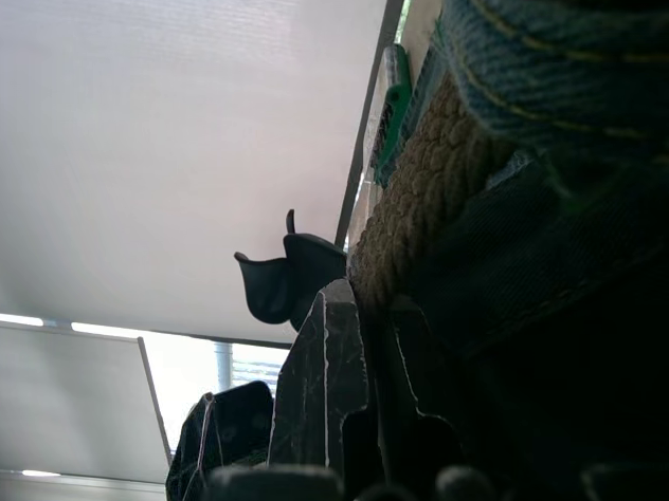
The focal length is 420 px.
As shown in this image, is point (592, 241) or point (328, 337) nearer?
point (328, 337)

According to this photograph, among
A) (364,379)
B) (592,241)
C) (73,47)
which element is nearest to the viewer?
(364,379)

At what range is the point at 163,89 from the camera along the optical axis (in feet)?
2.859

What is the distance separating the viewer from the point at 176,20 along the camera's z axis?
0.778 m

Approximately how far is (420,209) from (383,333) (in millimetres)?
22

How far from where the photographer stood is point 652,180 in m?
0.088

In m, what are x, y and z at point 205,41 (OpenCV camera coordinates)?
(-0.251, -0.408, 0.802)

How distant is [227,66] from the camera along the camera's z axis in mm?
833

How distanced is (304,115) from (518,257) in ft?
2.763

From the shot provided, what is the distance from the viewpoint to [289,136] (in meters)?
0.931

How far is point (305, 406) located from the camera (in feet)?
0.196

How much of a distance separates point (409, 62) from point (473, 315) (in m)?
0.494

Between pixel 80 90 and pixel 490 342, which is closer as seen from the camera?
pixel 490 342

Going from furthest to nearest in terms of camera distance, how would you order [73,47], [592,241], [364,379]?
[73,47]
[592,241]
[364,379]

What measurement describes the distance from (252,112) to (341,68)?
0.220m

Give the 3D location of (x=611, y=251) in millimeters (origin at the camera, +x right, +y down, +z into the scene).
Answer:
(62, 0, 92)

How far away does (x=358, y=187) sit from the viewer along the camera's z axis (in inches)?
39.88

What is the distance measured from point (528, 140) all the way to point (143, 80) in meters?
0.970

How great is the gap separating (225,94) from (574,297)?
0.896 meters

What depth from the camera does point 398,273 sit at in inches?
2.89

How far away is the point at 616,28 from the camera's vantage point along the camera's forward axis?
51mm

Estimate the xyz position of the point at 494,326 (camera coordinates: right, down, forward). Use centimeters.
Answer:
(4.2, 2.0, 10.8)

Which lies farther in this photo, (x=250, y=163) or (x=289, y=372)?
(x=250, y=163)
